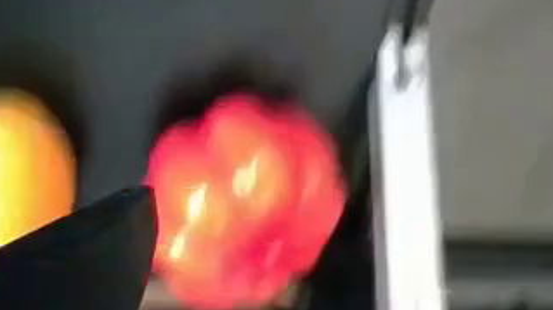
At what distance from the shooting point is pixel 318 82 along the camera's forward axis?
255mm

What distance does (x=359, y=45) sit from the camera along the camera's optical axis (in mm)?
248

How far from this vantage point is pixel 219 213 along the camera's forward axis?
8.14 inches

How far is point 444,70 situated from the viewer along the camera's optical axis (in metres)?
0.257

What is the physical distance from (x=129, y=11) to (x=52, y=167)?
68mm

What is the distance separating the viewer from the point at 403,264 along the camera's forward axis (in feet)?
0.717

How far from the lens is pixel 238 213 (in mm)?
206

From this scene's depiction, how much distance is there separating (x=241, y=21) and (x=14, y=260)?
0.175m

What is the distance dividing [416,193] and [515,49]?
0.300ft

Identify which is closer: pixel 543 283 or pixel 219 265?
pixel 219 265

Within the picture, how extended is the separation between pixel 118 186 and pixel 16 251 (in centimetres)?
19.6

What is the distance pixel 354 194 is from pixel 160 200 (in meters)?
0.112

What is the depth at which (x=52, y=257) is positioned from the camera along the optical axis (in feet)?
0.254

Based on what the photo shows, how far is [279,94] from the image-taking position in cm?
25.6

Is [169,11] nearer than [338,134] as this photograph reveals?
Yes

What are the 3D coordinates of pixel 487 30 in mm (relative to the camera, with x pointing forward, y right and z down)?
(250, 98, -58)

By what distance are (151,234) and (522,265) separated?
28.4cm

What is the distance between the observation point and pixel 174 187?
211mm

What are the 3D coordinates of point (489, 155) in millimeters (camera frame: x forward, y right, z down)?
(289, 113, 0)

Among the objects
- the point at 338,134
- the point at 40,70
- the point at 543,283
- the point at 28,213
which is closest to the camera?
the point at 28,213

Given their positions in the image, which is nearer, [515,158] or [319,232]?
[319,232]

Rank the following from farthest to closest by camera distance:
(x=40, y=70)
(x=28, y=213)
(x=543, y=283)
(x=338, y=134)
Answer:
(x=543, y=283)
(x=338, y=134)
(x=40, y=70)
(x=28, y=213)

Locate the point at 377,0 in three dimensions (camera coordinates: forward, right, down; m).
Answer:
(0.238, 0.044, -0.067)
